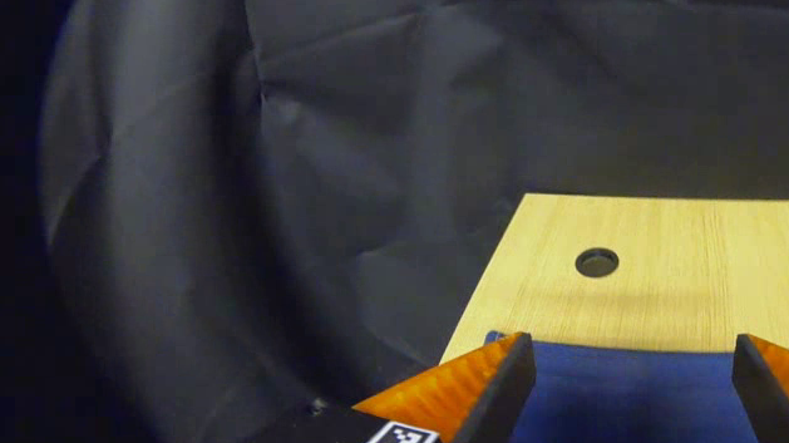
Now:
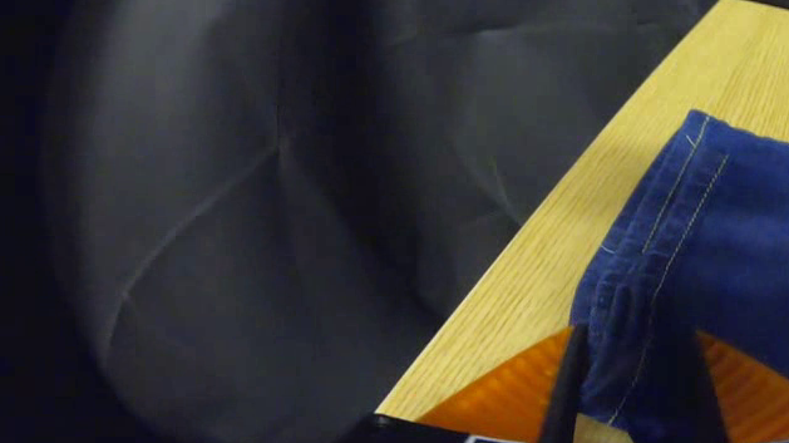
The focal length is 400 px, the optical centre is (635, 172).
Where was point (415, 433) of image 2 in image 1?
on the gripper
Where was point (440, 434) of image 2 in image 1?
on the gripper
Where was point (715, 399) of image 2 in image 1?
on the gripper
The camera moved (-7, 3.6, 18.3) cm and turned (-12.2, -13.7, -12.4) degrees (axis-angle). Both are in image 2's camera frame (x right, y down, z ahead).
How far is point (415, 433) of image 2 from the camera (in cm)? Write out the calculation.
Match in image 1: it moves with the camera, so can't triangulate
Depth ≈ 6.1 cm
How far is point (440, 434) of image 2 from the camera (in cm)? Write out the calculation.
Match in image 1: it moves with the camera, so can't triangulate
Depth ≈ 6.3 cm
